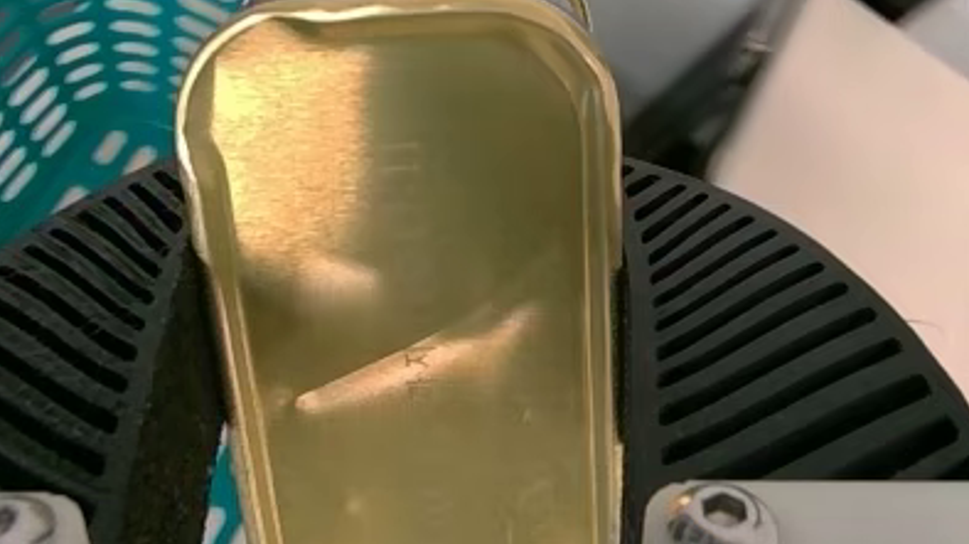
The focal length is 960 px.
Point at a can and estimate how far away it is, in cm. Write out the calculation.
Position in the image: (419, 343)
Edges: (216, 318), (608, 286)
Size in the image = √((608 - 216)² + (318 - 286)²) = 393 px
Real size ≈ 4.5 cm
Distance from the camera = focal length × real size / size in the image = 960 × 4.5 / 393 = 11.0 cm
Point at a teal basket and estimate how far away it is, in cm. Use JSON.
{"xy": [1, 1], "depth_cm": 39.1}
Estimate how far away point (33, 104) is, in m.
0.455
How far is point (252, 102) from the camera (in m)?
0.103
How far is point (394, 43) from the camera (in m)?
0.101
